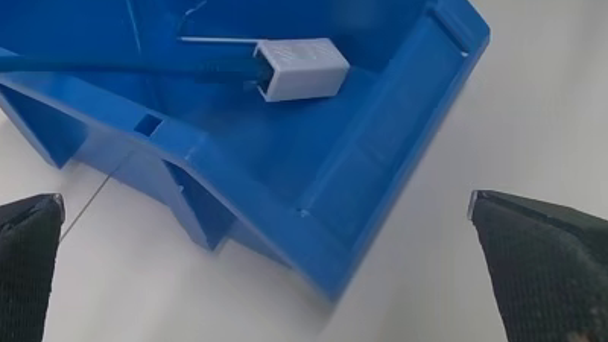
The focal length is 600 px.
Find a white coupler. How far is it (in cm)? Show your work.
Location: (303, 67)
Endpoints: (273, 70), (349, 68)
Size in the image = √((349 - 273)² + (70 - 68)²) = 76 px
Physical size ≈ 3.2 cm
Depth = focal length × physical size / size in the image = 600 × 3.2 / 76 = 25.3 cm
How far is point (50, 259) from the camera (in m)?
0.097
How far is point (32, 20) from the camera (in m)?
0.254
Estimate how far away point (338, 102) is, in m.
0.259
